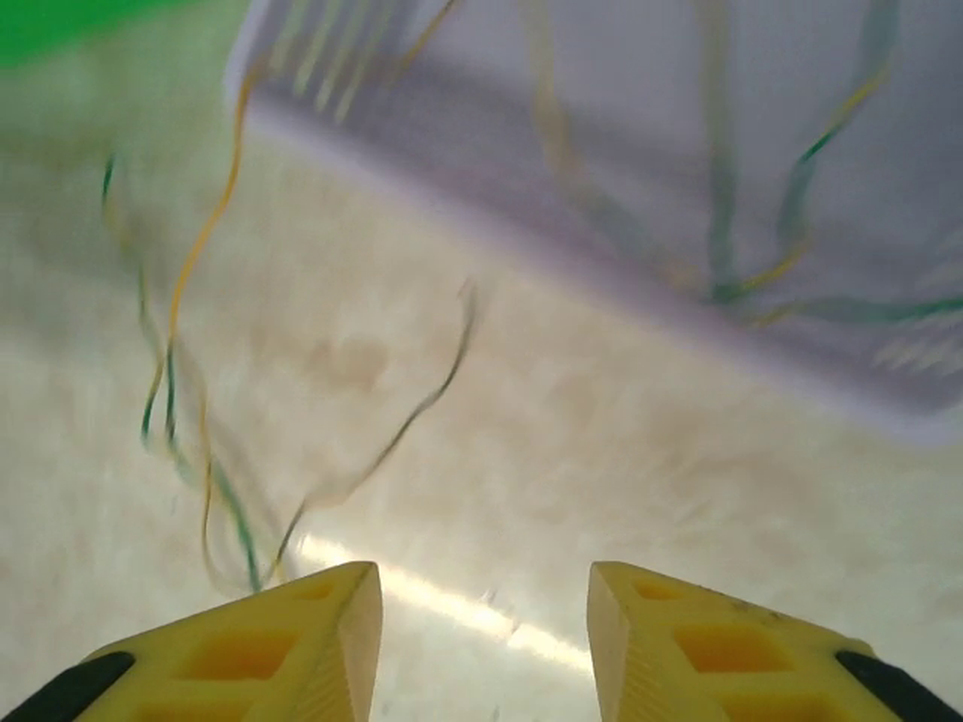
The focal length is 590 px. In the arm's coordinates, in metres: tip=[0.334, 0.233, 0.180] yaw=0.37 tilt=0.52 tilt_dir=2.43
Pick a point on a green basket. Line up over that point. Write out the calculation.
Green basket: pixel (35, 26)
Where the gripper would land: (584, 450)
Offset right in the picture ≈ -0.260 m
Offset up in the picture ≈ 0.205 m
Picture right, in the arm's axes = (cos(yaw), sin(yaw)) = (cos(0.37), sin(0.37)) = (0.932, 0.362)
Picture up, in the arm's axes = (-sin(yaw), cos(yaw)) = (-0.362, 0.932)
Move = offset right × picture right + offset up × picture up = -0.260 × (0.932, 0.362) + 0.205 × (-0.362, 0.932) = (-0.317, 0.097) m
Target = tip + move = (0.334, 0.233) + (-0.317, 0.097) = (0.017, 0.330) m
Distance to move = √((-0.317)² + 0.097²) = 0.332 m
Already lined up (within 0.02 m)? 0.332 ≥ 0.02, so no
